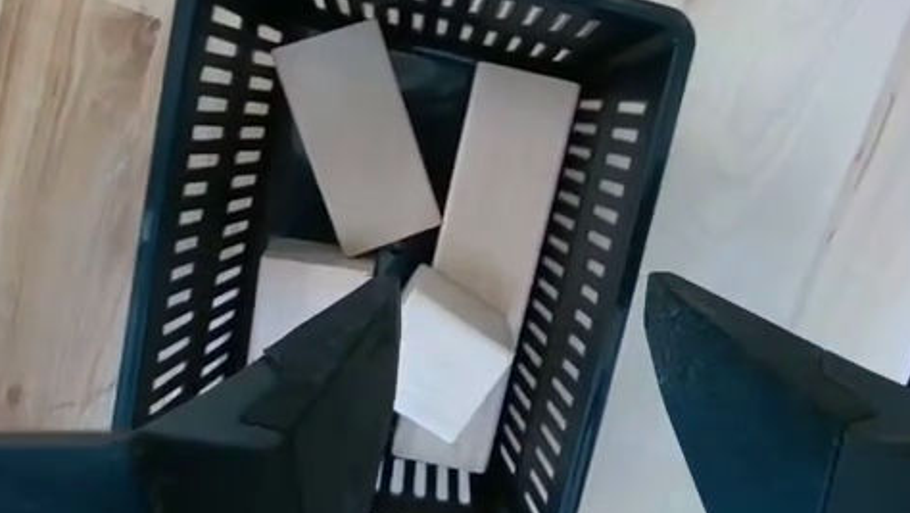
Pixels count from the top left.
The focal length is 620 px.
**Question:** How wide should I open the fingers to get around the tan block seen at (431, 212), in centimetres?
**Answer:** 3.0 cm

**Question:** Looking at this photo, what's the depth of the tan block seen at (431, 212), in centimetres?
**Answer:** 17.9 cm

